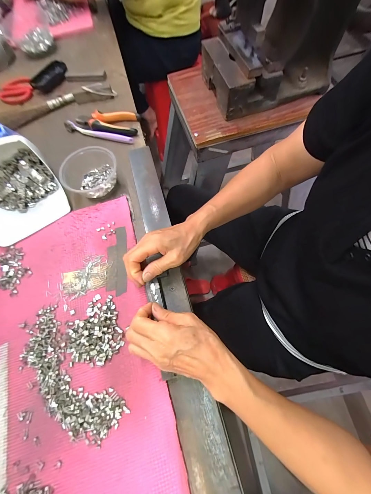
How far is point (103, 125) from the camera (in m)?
0.466
